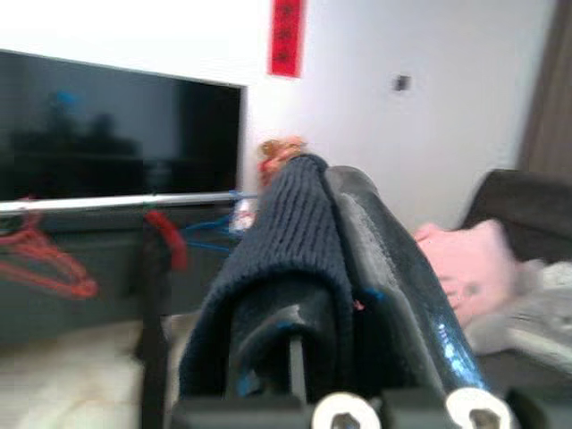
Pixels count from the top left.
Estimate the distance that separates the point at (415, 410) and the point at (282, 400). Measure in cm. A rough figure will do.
2 cm.
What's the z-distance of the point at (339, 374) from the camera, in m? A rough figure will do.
0.08 m.
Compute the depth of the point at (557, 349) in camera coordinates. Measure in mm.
872 mm.
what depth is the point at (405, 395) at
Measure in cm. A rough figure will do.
6 cm.
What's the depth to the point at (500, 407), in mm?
62 mm.
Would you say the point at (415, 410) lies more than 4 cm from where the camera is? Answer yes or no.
Yes.
